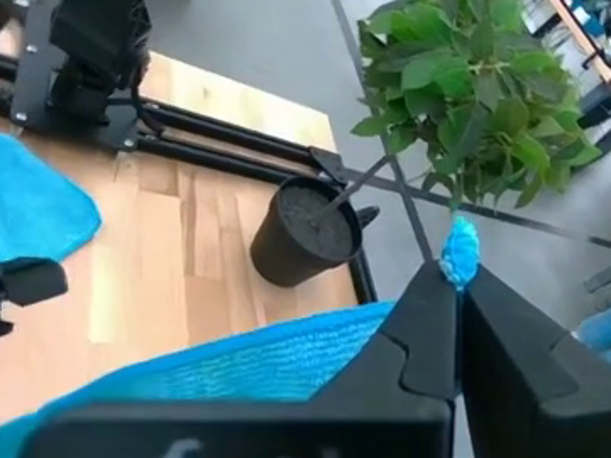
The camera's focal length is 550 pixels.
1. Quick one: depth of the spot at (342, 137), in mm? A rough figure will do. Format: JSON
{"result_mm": 2687}
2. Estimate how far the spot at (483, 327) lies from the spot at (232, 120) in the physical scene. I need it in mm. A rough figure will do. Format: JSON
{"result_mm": 767}
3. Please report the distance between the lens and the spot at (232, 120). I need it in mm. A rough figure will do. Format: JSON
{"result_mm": 812}
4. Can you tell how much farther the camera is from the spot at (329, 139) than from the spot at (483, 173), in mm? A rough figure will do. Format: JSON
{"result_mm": 466}
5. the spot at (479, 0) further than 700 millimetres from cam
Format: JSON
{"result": false}
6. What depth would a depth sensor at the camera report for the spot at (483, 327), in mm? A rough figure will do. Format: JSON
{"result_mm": 76}
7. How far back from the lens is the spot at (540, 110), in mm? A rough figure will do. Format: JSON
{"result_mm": 423}
